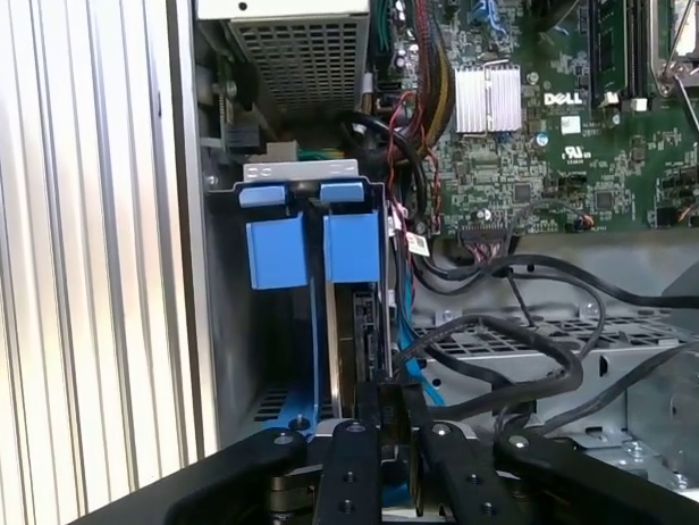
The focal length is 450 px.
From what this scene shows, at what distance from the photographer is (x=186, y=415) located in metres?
0.34

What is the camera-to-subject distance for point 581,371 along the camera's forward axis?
22.4 cm

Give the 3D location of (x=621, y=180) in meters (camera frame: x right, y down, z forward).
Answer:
(0.190, -0.057, 0.310)

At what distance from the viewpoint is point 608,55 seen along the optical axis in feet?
0.95

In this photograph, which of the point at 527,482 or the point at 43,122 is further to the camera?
the point at 43,122

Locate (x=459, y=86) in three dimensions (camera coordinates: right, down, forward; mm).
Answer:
(73, -116, 298)

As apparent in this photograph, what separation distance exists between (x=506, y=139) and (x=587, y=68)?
0.07 metres

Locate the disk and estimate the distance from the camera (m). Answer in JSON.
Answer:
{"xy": [367, 340], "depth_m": 0.179}

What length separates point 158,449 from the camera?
0.33 metres

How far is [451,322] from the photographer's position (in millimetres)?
285

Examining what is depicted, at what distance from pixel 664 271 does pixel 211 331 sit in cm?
32.3

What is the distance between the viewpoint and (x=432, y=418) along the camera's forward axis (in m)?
0.12

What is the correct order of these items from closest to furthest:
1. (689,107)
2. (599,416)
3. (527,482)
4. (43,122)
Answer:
(527,482) → (599,416) → (689,107) → (43,122)

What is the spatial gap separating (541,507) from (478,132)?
25.6 centimetres

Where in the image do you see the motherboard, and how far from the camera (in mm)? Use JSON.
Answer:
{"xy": [580, 146], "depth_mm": 307}

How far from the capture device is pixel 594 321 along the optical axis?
310 mm

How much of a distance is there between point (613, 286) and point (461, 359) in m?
0.15

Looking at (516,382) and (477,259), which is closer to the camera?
(516,382)

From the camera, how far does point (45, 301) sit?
0.33m
